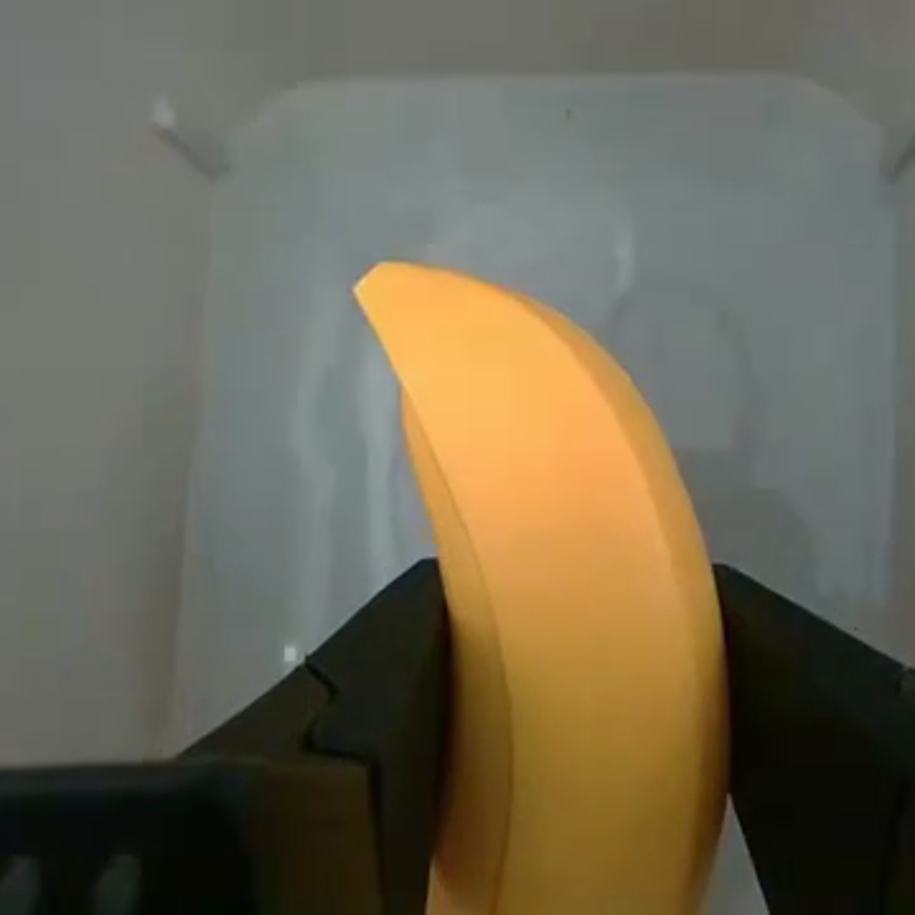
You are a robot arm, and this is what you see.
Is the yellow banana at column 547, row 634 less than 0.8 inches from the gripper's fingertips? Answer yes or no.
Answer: no
